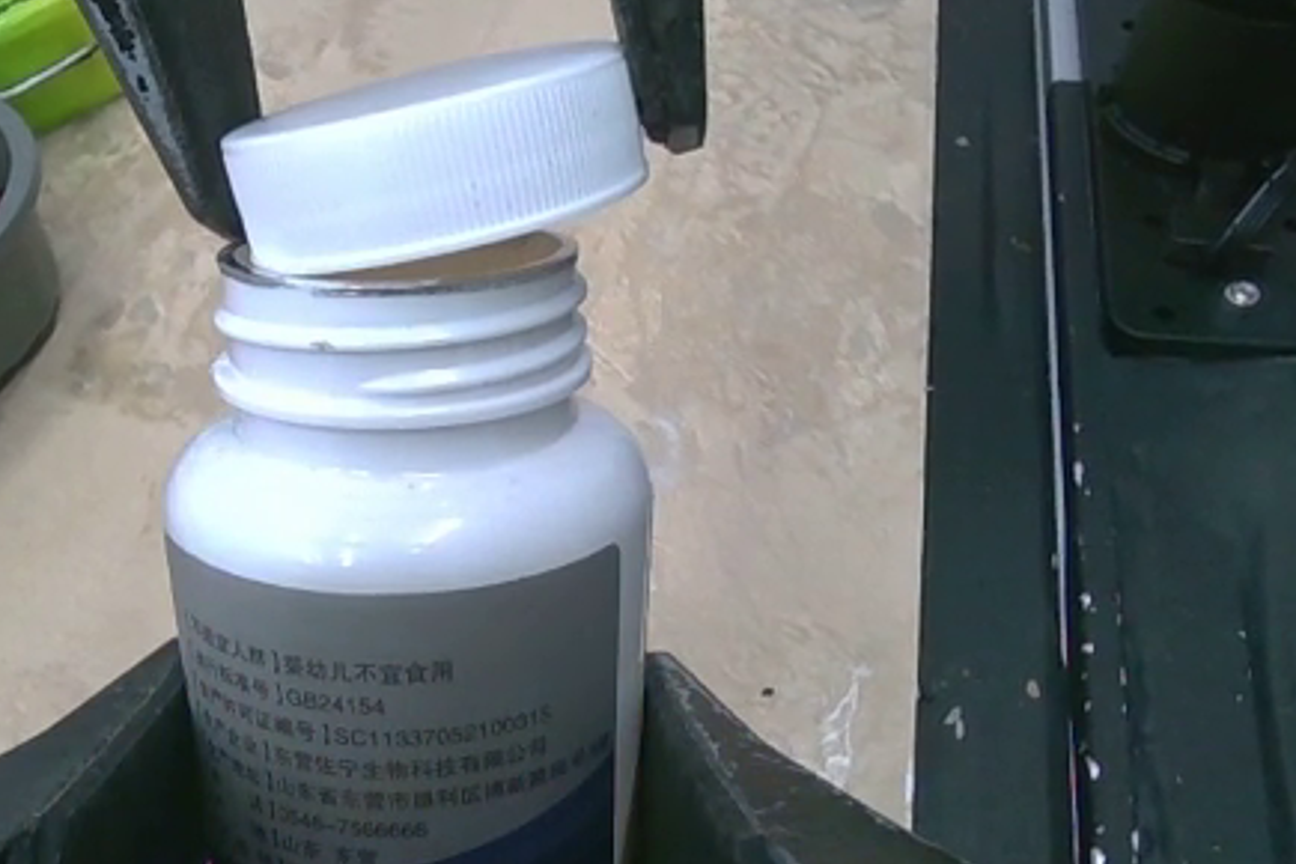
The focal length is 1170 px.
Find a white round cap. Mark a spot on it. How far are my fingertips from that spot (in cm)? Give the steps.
Where the fingertips would meet: pixel (425, 684), depth ≈ 14.8 cm
White round cap: pixel (454, 156), depth ≈ 9.4 cm
Forward = object depth - fingertip depth = 9.4 - 14.8 = -5.4 cm
Right of the fingertips ≈ 0.5 cm
Down from the fingertips ≈ -5.2 cm
Straight-line distance = √(forward² + right² + down²) = √((-5.4)² + 0.5² + (-5.2)²) = 7.5 cm
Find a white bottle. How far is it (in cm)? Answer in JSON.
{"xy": [406, 534], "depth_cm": 10.1}
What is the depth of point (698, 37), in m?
0.10
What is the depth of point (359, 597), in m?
0.10
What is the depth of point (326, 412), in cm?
10.1
